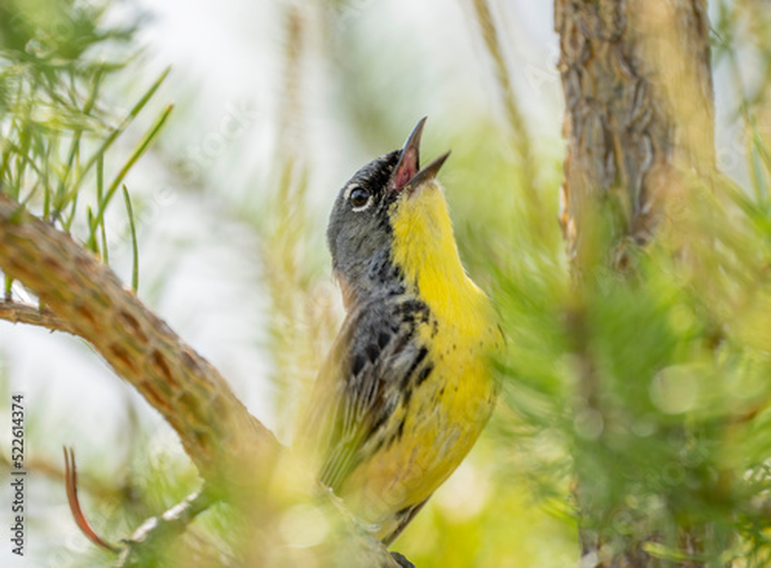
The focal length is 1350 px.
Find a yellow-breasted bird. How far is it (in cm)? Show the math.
Pixel: (400, 348)
Opposite edges: (390, 542), (424, 119)
Size in pixels = √((424 - 390)² + (542 - 119)²) = 424 px
Actual size ≈ 10.8 cm
Depth = focal length × actual size / size in pixels = 1350 × 10.8 / 424 = 34.4 cm
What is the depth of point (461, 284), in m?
0.35
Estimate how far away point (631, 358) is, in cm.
20.5
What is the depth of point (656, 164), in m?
0.30
